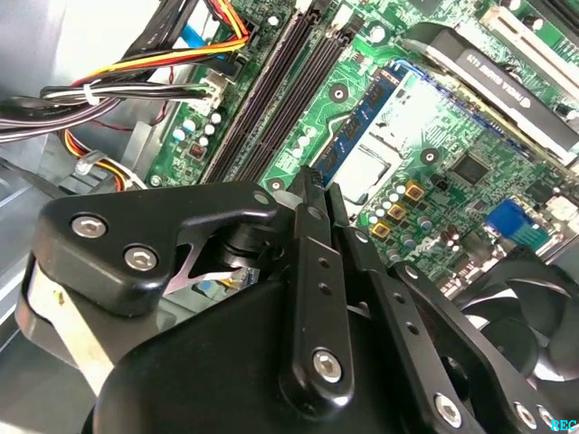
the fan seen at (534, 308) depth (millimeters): 192
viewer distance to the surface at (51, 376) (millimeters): 226
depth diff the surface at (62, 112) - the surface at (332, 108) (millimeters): -49
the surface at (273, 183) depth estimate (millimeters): 254
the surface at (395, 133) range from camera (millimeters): 232
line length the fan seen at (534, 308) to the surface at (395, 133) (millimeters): 128
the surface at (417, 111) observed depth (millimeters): 225
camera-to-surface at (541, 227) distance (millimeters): 233
